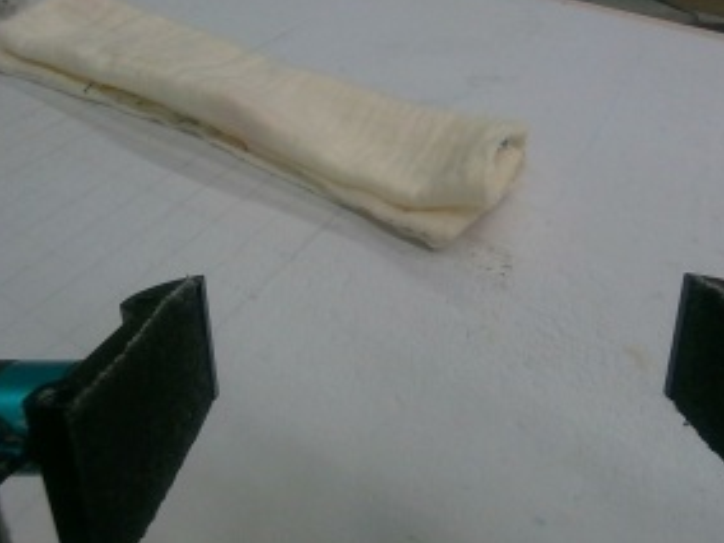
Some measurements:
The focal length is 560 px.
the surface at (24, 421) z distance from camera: 6.8 cm
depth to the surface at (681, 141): 27.8 cm
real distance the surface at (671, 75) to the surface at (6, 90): 38.1 cm
